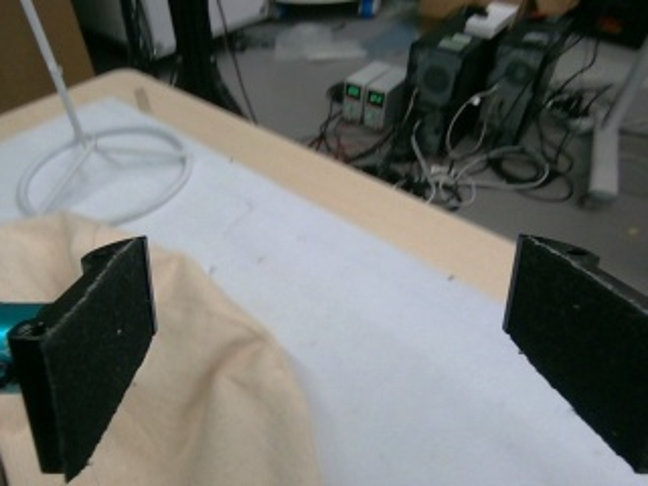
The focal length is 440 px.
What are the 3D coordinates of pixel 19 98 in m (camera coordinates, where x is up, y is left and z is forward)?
(0.545, 1.144, 1.544)

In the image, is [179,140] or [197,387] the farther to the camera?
[179,140]

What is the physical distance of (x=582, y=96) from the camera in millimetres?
1747

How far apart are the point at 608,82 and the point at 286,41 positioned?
4.833 ft

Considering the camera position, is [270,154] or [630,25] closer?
[270,154]

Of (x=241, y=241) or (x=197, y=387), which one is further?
(x=241, y=241)

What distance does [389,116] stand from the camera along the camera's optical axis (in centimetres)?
161.0

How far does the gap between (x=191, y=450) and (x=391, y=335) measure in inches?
4.72

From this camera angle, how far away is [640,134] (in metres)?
1.68

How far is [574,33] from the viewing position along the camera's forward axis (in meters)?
2.35

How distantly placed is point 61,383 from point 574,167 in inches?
67.24

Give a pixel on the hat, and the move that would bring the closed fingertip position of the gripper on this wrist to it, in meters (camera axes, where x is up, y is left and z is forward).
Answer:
(205,389), offset (-0.056, 0.049, 0.072)

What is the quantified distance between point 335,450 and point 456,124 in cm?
142.5

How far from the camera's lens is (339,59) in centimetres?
212.7

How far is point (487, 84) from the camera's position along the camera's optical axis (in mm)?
1480

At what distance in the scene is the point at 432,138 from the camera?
1475 millimetres

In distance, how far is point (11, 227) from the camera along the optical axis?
227 millimetres

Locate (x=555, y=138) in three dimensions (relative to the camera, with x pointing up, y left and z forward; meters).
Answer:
(0.370, -0.817, 1.635)
